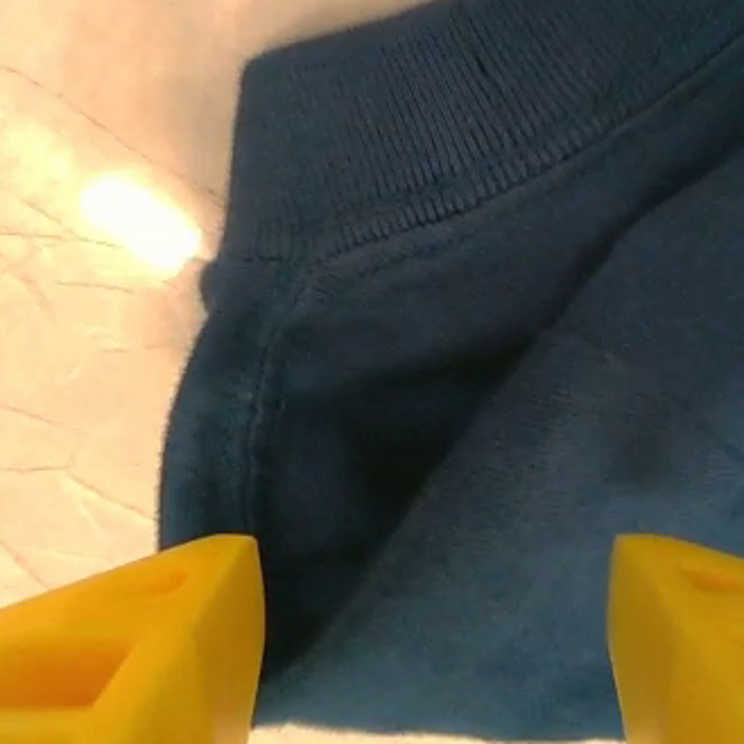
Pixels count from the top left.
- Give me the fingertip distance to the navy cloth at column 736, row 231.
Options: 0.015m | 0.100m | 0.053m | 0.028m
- 0.053m
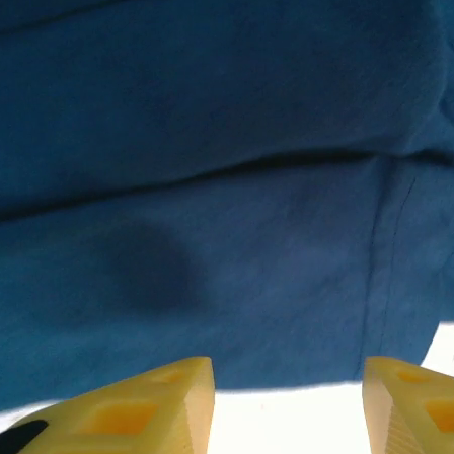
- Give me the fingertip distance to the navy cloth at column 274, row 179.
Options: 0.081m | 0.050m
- 0.050m
